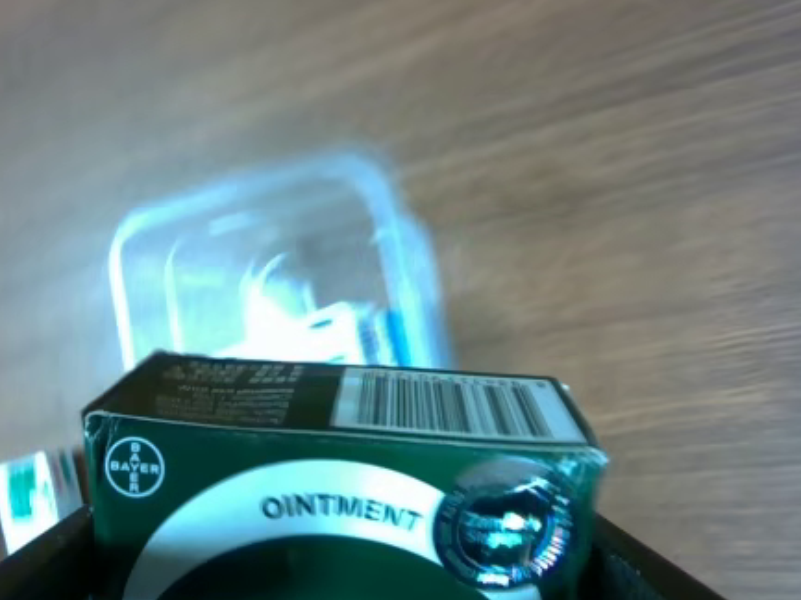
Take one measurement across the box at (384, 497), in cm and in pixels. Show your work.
True span ≈ 6.2 cm
Edge pixels: (92, 493), (593, 501)
Span in the image = √((593 − 92)² + (501 − 493)²) = 501 px
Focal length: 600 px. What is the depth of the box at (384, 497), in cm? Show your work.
Distance from the camera = focal length × true span / span in the image = 600 × 6.2 / 501 = 7.4 cm
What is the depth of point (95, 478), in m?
0.076
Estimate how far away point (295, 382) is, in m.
0.085
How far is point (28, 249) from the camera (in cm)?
41.5
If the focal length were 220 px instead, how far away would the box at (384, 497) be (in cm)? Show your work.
Distance from the camera = focal length × true span / span in the image = 220 × 6.2 / 501 = 2.7 cm
